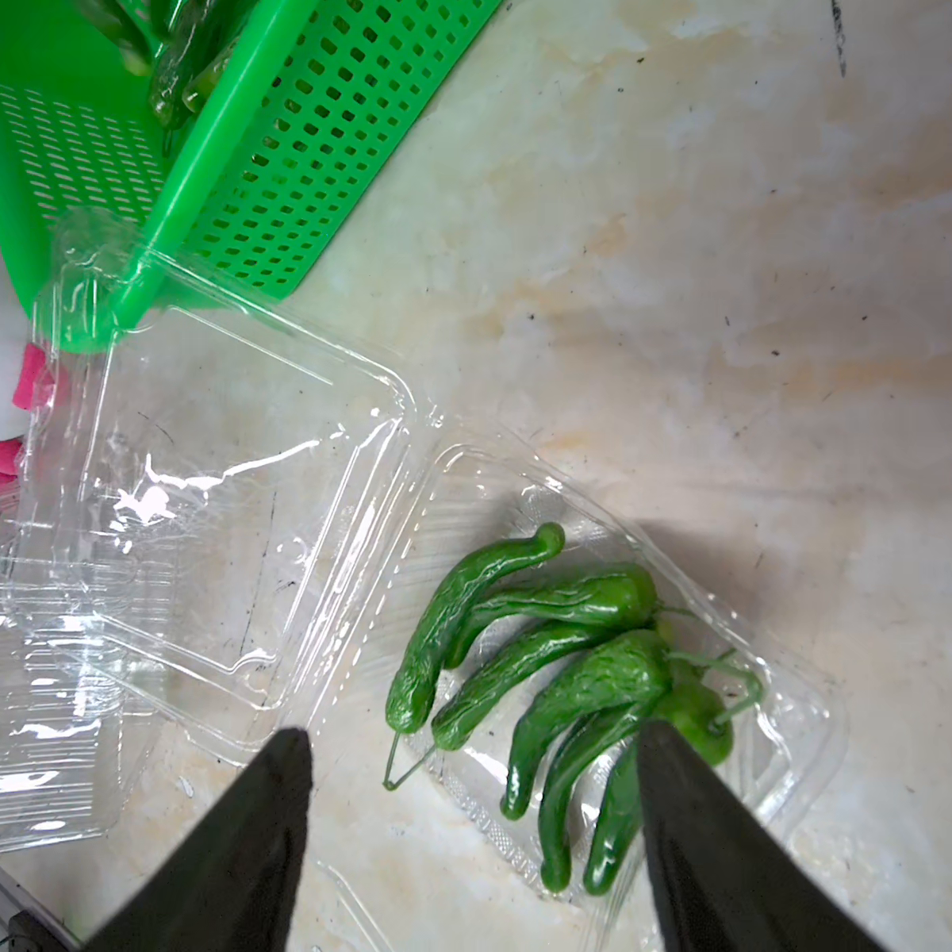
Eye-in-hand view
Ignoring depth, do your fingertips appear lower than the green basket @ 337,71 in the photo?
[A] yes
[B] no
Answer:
[A] yes
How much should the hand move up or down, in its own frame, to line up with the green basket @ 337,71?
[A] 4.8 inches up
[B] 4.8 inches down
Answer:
[A] 4.8 inches up
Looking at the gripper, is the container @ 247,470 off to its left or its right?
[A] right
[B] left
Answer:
[B] left
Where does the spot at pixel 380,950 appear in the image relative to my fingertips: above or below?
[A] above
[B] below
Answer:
[B] below
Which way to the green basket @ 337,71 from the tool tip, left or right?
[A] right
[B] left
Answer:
[B] left
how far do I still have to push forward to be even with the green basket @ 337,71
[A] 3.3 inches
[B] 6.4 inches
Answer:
[B] 6.4 inches
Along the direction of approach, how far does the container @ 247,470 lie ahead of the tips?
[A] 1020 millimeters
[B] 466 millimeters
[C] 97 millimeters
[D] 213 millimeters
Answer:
[D] 213 millimeters
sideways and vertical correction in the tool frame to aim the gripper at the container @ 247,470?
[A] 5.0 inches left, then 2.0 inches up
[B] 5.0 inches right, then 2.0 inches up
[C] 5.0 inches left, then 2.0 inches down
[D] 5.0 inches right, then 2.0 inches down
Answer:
[C] 5.0 inches left, then 2.0 inches down
